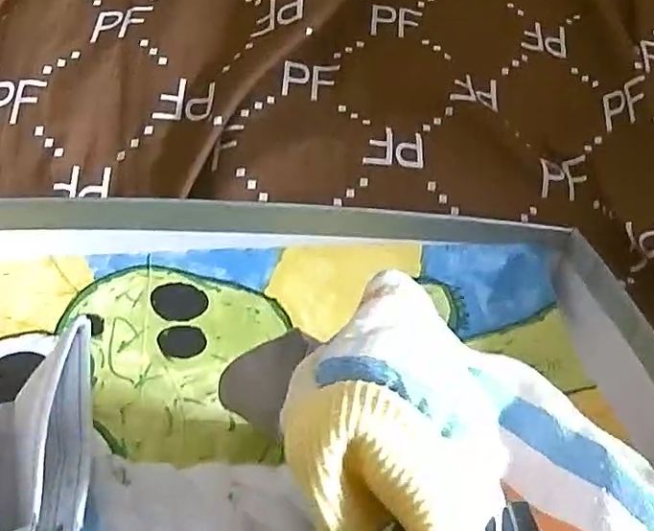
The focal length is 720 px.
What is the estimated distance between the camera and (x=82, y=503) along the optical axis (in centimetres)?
14.3

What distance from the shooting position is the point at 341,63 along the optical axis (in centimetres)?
41.3

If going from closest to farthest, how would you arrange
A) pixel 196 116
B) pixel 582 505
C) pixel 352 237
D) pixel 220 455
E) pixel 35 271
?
pixel 582 505, pixel 220 455, pixel 35 271, pixel 352 237, pixel 196 116

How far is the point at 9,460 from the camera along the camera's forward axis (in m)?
0.148

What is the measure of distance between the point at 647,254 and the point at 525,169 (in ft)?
0.290

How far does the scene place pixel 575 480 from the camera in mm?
179

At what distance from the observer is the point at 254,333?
0.302m

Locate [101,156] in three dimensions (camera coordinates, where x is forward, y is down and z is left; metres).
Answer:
(0.359, -0.058, 0.118)

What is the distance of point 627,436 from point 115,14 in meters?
0.356

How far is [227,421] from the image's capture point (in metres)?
0.265

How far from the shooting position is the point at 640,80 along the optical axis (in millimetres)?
395

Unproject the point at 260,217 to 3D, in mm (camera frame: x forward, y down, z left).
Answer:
(330, -22, 31)

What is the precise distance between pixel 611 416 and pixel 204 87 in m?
0.268

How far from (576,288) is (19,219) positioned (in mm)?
267

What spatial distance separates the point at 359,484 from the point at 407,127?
11.70 inches

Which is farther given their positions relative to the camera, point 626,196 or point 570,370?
point 626,196

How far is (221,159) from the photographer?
365 millimetres

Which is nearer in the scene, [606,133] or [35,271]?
[35,271]

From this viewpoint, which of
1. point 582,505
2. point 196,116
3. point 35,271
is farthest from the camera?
point 196,116

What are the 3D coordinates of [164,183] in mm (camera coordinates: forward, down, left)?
(357, -42, 83)

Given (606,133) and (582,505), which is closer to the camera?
(582,505)

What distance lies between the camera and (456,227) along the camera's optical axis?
13.67 inches

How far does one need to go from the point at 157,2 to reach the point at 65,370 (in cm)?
29.0
